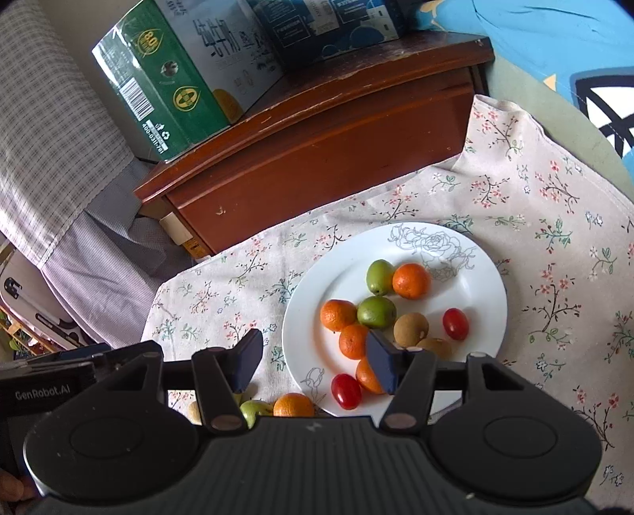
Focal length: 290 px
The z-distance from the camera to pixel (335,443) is 50 mm.
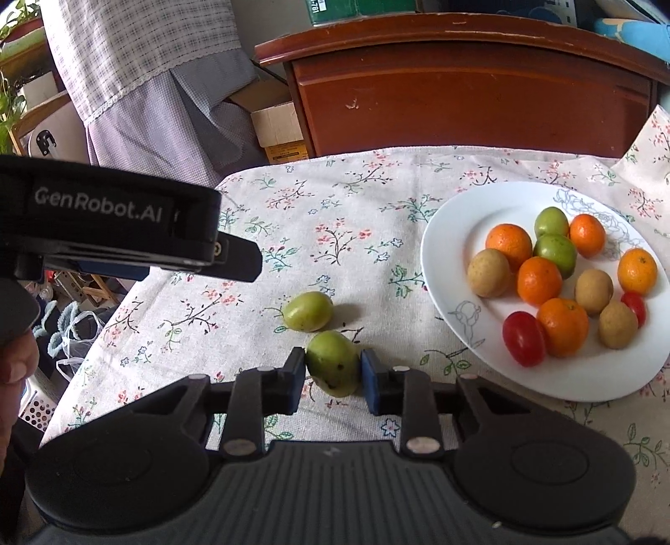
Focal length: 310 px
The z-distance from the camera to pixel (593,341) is 128 mm.
